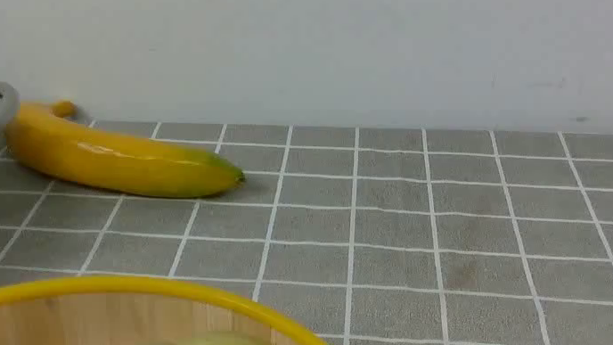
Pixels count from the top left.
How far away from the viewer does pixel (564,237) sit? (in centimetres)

About 47.4 centimetres

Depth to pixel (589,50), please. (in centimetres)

About 57.1 centimetres

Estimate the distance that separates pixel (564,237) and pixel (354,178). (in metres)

About 0.137 metres

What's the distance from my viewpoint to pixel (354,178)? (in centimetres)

About 53.3 centimetres

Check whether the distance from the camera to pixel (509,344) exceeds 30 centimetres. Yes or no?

Yes

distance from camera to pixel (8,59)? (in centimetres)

About 59.3 centimetres

